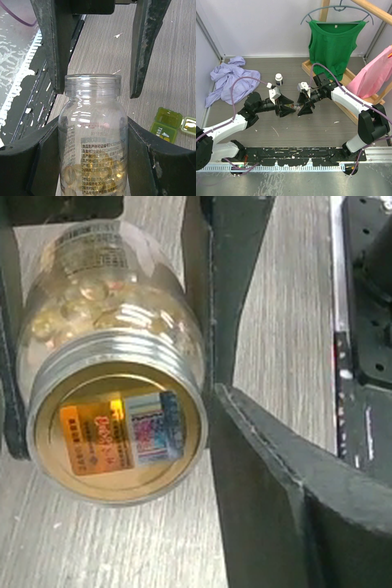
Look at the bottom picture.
A grasp on the yellow-pill bottle at pixel (109, 357) requires a jaw opening of about 47 mm.
From the lens, the yellow-pill bottle at pixel (109, 357) is about 135 mm away.
